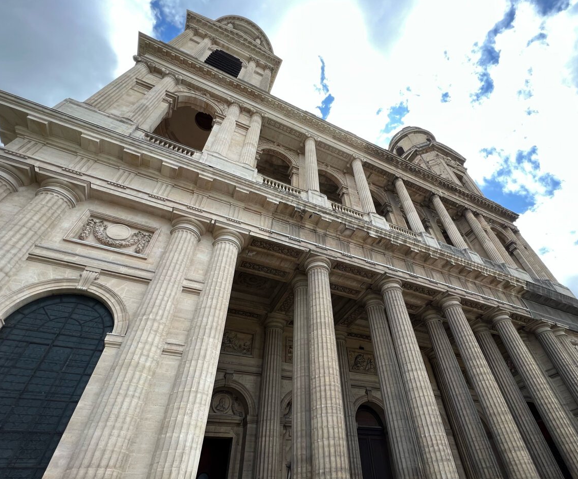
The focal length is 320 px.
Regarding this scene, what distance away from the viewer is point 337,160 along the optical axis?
59.8 feet

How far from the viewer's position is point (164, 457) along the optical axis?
5.82m

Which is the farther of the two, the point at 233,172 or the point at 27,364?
the point at 233,172

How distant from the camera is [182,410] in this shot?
6.37m

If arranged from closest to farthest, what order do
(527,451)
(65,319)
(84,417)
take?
(84,417)
(65,319)
(527,451)

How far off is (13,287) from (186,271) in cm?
364

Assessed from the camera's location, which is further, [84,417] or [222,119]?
[222,119]

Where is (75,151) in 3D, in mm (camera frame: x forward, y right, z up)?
(9344, -6150, 2544)

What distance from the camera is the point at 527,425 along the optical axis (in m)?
12.1

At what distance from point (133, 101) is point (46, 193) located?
249 inches

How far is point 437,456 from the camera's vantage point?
8450mm

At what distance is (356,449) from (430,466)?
3718 millimetres

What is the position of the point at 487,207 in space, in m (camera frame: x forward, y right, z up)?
(22.98, 14.21, 2.27)

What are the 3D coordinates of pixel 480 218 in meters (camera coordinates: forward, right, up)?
(21.72, 12.94, 1.42)

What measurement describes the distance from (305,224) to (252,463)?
8.45m

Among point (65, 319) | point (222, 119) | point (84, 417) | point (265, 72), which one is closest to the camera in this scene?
point (84, 417)

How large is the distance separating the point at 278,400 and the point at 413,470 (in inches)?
188

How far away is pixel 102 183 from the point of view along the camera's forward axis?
30.0 feet

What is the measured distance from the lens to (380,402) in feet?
47.7

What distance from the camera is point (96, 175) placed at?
9242 millimetres

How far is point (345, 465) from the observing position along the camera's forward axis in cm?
738

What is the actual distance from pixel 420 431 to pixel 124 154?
11.7 metres

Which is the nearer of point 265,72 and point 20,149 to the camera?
point 20,149
